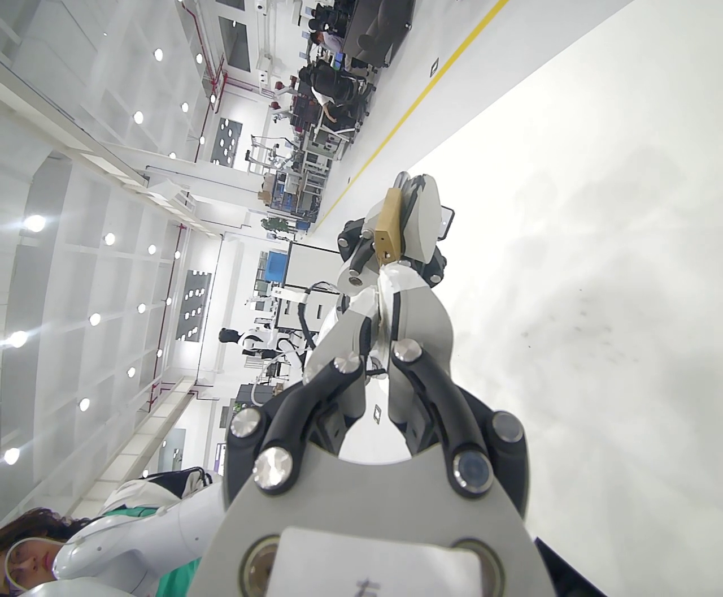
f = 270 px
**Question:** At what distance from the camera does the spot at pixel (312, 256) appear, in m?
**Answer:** approximately 2.335 m

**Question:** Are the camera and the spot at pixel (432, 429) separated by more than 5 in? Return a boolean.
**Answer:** false

